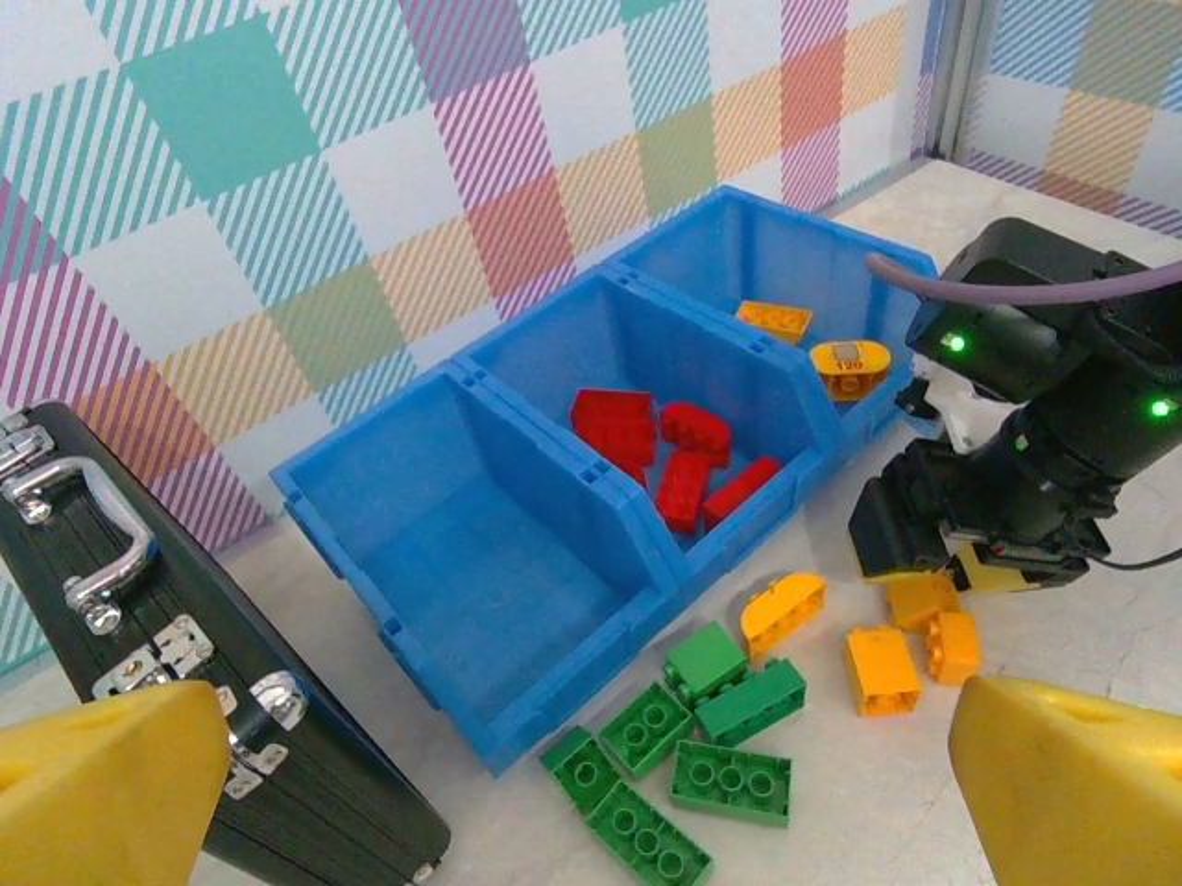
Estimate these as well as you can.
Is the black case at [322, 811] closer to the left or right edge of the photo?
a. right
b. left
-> b
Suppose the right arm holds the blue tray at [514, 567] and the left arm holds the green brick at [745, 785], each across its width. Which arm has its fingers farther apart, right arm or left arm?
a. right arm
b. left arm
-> a
